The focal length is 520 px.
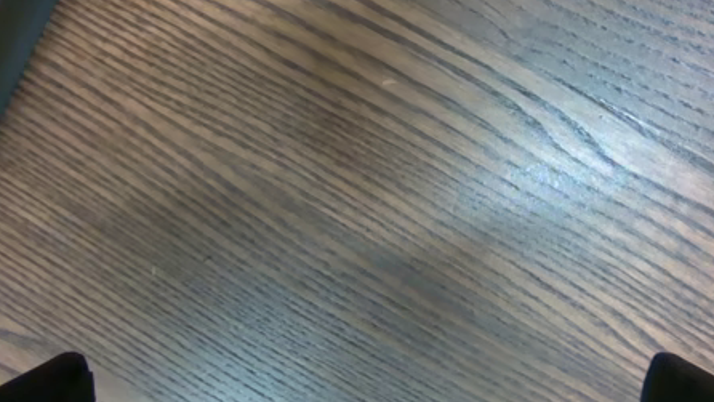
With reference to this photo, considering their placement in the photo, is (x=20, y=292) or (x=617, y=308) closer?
(x=617, y=308)

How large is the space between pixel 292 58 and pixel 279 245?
0.062 metres

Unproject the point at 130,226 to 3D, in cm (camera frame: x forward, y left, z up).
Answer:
(18.0, 7.8, -0.9)

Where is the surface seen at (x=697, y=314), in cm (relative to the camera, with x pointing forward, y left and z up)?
(16.4, -10.8, -3.6)

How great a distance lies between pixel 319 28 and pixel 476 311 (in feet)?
0.344

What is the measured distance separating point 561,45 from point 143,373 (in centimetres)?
17.9

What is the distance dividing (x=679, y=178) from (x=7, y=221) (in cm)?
22.7

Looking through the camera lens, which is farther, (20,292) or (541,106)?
(20,292)

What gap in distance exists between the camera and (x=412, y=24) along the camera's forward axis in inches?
6.41

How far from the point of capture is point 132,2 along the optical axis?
0.171 metres

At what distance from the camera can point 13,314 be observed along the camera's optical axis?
18.8 cm

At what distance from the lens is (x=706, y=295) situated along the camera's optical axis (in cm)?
16.3

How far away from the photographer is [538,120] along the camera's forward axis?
16.2cm

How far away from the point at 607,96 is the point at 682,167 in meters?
0.032

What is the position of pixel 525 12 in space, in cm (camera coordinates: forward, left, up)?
(15.9, -5.2, 5.8)

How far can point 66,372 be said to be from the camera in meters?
0.089

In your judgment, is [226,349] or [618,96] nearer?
[618,96]

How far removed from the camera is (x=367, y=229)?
0.171m

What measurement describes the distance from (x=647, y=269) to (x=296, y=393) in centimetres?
12.3

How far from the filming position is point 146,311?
0.183 metres

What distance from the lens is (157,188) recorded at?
177 mm
